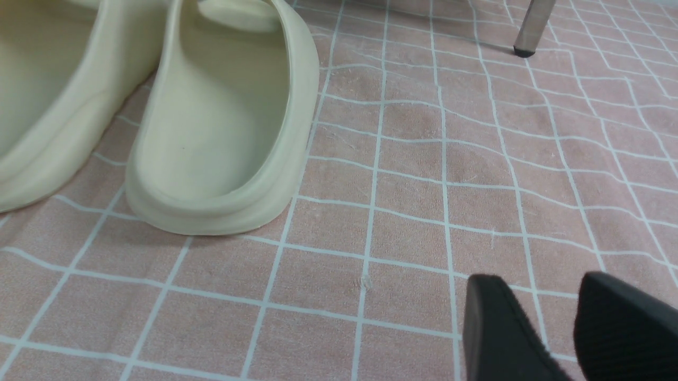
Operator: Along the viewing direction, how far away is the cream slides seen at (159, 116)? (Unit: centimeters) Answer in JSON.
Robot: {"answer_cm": 31.1}
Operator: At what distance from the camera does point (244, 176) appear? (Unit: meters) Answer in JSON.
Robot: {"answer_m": 0.307}
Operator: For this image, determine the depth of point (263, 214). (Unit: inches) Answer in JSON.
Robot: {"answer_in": 11.7}
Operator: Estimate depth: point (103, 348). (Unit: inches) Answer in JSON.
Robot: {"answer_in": 9.7}
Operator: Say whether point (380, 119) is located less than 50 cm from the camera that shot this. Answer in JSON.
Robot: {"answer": true}
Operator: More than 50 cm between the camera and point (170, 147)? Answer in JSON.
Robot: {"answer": false}
